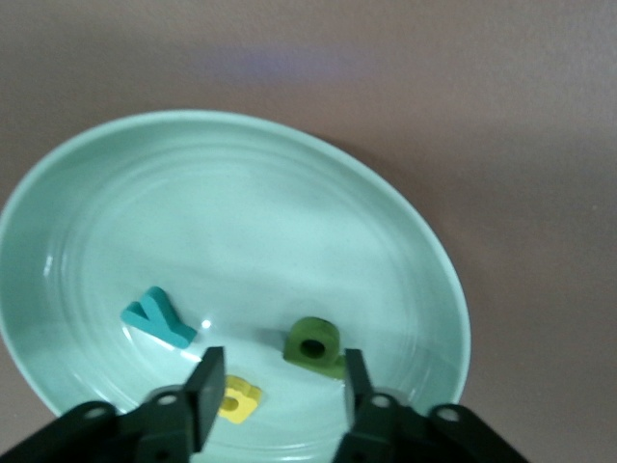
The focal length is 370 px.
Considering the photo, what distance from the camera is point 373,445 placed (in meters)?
0.090

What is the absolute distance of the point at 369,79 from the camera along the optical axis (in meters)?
0.131

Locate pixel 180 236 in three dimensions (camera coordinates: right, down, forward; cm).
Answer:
(-5.5, 0.2, 15.9)

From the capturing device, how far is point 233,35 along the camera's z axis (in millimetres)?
130

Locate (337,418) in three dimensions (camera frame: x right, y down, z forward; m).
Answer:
(0.014, 0.095, 0.190)

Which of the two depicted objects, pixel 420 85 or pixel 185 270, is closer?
pixel 420 85

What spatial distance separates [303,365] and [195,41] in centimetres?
14.0

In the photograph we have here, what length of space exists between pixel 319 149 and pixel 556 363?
0.501 feet

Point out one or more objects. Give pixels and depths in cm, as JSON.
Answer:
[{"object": "green plate", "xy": [241, 223], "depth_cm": 15.3}]

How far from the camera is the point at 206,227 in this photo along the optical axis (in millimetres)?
155

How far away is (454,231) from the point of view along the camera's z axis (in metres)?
0.151

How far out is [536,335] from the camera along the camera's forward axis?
168 mm

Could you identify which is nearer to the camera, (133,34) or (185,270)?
(133,34)

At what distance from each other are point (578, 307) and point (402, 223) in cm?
9.5

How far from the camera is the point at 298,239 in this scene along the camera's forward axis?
0.503 ft

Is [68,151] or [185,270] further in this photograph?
[185,270]

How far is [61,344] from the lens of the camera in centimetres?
17.8
